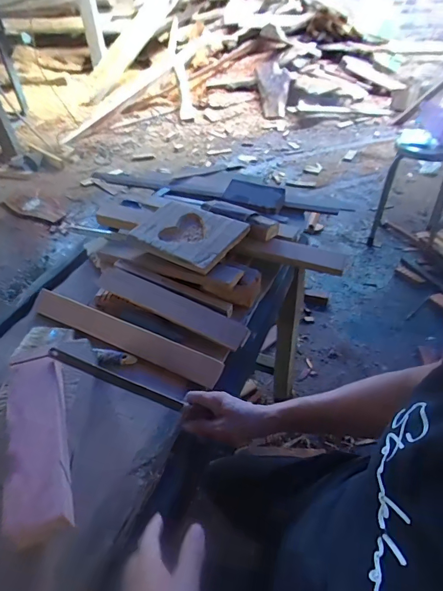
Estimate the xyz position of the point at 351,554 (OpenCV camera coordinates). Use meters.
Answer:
(0.098, 0.196, 0.298)

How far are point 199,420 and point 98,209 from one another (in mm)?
2211

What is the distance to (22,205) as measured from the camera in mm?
2540

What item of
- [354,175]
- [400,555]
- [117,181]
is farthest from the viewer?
[354,175]

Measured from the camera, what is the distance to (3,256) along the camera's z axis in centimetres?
218.6

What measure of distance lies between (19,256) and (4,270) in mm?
127

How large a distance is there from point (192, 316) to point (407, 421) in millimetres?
457

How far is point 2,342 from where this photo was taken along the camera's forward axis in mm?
720

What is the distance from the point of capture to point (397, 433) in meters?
0.318

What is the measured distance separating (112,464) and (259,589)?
24.0cm

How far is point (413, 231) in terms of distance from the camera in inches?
83.01

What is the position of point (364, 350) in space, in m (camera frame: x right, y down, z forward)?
(0.558, 0.215, 1.529)

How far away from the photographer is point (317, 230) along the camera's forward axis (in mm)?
2152

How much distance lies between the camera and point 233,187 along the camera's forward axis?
1.012 m

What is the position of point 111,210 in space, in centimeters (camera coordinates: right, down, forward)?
(-71.5, -55.2, 255.1)

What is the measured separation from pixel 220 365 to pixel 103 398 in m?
0.193

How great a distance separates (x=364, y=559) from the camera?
0.276m

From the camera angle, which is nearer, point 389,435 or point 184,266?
point 389,435

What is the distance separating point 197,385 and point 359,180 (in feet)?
7.611

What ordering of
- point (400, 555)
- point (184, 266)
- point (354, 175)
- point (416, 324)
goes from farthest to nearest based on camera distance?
1. point (354, 175)
2. point (416, 324)
3. point (184, 266)
4. point (400, 555)

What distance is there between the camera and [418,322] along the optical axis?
1625 mm

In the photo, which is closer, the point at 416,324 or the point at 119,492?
the point at 119,492

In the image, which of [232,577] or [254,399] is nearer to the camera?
[232,577]
